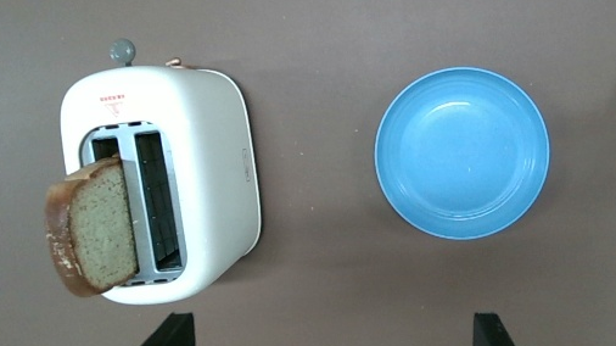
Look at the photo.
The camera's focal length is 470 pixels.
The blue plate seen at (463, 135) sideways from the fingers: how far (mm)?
124 right

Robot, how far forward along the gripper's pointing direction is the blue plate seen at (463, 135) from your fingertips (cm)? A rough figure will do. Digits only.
39

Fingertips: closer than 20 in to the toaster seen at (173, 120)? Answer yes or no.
Yes

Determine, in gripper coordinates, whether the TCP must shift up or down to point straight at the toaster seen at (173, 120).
up

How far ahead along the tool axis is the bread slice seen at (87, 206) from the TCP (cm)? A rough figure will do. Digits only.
21

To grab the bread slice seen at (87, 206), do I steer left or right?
left

